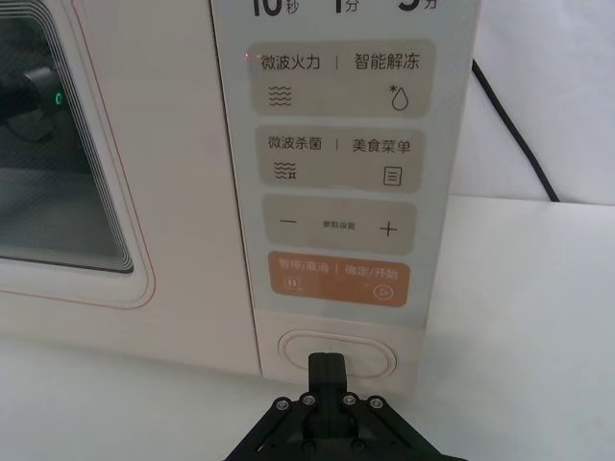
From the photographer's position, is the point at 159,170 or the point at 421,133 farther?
the point at 159,170

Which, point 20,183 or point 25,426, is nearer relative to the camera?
point 20,183

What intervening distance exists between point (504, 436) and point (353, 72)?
7.62 inches

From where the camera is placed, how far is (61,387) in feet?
0.741

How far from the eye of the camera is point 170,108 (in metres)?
0.139

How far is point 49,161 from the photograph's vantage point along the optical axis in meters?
0.170

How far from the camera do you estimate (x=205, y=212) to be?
6.25 inches

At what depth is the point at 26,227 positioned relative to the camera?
0.197 meters

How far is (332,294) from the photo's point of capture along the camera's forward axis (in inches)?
6.50

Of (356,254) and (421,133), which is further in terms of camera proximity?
(356,254)

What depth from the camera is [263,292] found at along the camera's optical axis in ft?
0.569

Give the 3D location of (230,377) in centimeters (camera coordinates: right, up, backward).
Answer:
(-4.6, -8.8, -22.8)

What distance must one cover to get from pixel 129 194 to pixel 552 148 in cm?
40.3

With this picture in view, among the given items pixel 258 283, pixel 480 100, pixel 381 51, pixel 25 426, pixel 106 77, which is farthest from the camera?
pixel 480 100

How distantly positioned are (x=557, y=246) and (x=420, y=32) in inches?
12.12

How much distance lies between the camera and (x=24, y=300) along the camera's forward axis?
0.729 ft

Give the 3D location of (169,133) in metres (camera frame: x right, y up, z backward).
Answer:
(-0.052, 0.038, -0.144)

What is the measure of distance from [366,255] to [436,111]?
0.196ft

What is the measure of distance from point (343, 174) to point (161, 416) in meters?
0.170

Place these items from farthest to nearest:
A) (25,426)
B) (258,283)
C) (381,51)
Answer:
1. (25,426)
2. (258,283)
3. (381,51)

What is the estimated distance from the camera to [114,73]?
0.137m

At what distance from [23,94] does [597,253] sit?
41.5cm

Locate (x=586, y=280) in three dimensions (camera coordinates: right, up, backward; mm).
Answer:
(221, -38, -296)
